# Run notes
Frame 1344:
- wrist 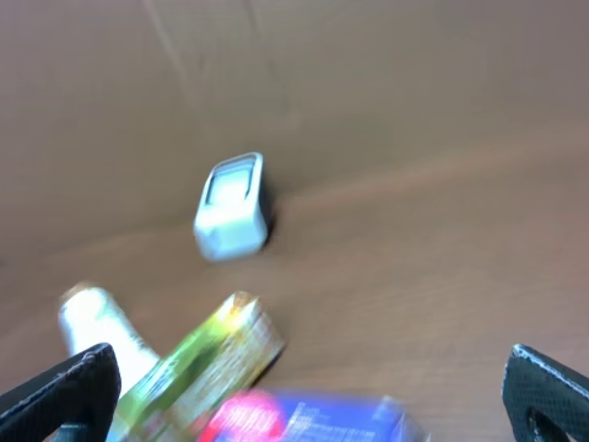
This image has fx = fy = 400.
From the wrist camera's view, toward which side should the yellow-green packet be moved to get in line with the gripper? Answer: Right
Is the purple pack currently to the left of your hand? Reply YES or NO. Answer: YES
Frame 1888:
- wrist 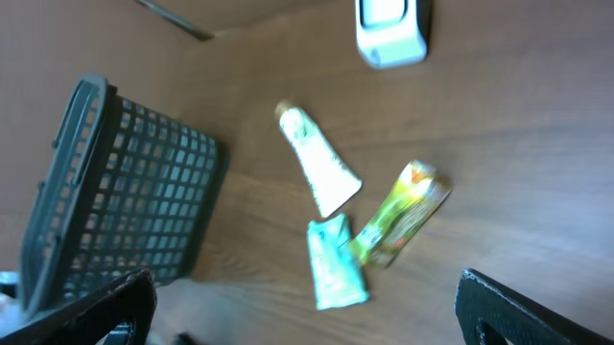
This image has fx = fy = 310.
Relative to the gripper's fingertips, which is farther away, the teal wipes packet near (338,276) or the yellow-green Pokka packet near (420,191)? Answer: The teal wipes packet
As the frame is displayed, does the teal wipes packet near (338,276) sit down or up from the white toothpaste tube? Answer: Down
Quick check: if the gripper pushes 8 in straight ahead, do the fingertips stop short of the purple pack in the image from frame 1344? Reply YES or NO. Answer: NO
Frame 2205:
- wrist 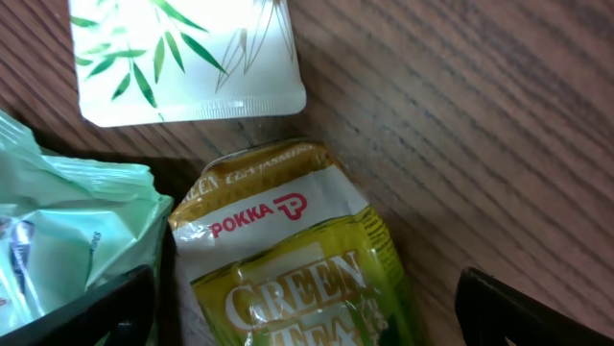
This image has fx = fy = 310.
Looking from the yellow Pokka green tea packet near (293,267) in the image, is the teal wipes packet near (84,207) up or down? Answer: Up
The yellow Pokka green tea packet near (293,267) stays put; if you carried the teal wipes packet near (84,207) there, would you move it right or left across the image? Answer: Right
